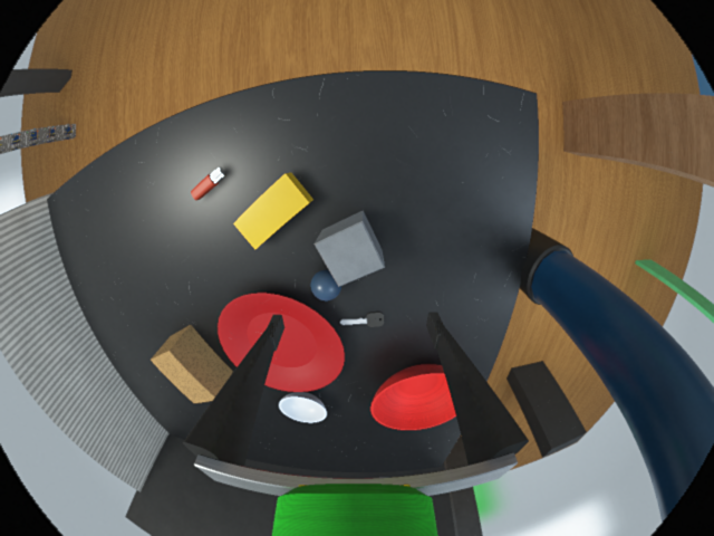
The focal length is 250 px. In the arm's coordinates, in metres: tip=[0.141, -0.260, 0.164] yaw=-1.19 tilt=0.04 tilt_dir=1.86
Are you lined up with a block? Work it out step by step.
Block: pixel (272, 210)
Spot straight below the gripper: (357, 277)
Gap right in the picture ≈ -0.086 m
Gap up in the picture ≈ 0.060 m
Picture right, in the arm's axes = (cos(yaw), sin(yaw)) = (cos(-1.19), sin(-1.19)) = (0.372, -0.928)
Picture up, in the arm's axes = (-sin(yaw), cos(yaw)) = (0.928, 0.372)
Move = gap right · picture right + gap up · picture up = -0.086 · (0.372, -0.928) + 0.060 · (0.928, 0.372) = (0.024, 0.102) m
Target = tip + move = (0.141, -0.260) + (0.024, 0.102) = (0.165, -0.158) m
Distance to move = √(0.024² + 0.102²) = 0.105 m
Lined up (within 0.02 m)? 0.105 ≥ 0.02, so no
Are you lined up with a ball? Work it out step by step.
Ball: pixel (325, 286)
Spot straight below the gripper: (357, 277)
Gap right in the picture ≈ -0.035 m
Gap up in the picture ≈ -0.019 m
Picture right, in the arm's axes = (cos(yaw), sin(yaw)) = (cos(-1.19), sin(-1.19)) = (0.372, -0.928)
Picture up, in the arm's axes = (-sin(yaw), cos(yaw)) = (0.928, 0.372)
Move = gap right · picture right + gap up · picture up = -0.035 · (0.372, -0.928) + (-0.019) · (0.928, 0.372) = (-0.031, 0.025) m
Target = tip + move = (0.141, -0.260) + (-0.031, 0.025) = (0.110, -0.235) m
Distance to move = √((-0.031)² + 0.025²) = 0.040 m
Lined up (within 0.02 m)? 0.040 ≥ 0.02, so no
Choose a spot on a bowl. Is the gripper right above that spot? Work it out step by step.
Bowl: pixel (414, 399)
Spot straight below the gripper: (357, 277)
Gap right in the picture ≈ 0.092 m
Gap up in the picture ≈ -0.257 m
Picture right, in the arm's axes = (cos(yaw), sin(yaw)) = (cos(-1.19), sin(-1.19)) = (0.372, -0.928)
Picture up, in the arm's axes = (-sin(yaw), cos(yaw)) = (0.928, 0.372)
Move = gap right · picture right + gap up · picture up = 0.092 · (0.372, -0.928) + (-0.257) · (0.928, 0.372) = (-0.204, -0.181) m
Target = tip + move = (0.141, -0.260) + (-0.204, -0.181) = (-0.063, -0.441) m
Distance to move = √((-0.204)² + (-0.181)²) = 0.273 m
Lined up (within 0.02 m)? 0.273 ≥ 0.02, so no
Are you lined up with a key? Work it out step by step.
Key: pixel (368, 319)
Spot straight below the gripper: (357, 277)
Gap right in the picture ≈ 0.012 m
Gap up in the picture ≈ -0.083 m
Picture right, in the arm's axes = (cos(yaw), sin(yaw)) = (cos(-1.19), sin(-1.19)) = (0.372, -0.928)
Picture up, in the arm's axes = (-sin(yaw), cos(yaw)) = (0.928, 0.372)
Move = gap right · picture right + gap up · picture up = 0.012 · (0.372, -0.928) + (-0.083) · (0.928, 0.372) = (-0.073, -0.042) m
Target = tip + move = (0.141, -0.260) + (-0.073, -0.042) = (0.068, -0.302) m
Distance to move = √((-0.073)² + (-0.042)²) = 0.084 m
Lined up (within 0.02 m)? 0.084 ≥ 0.02, so no
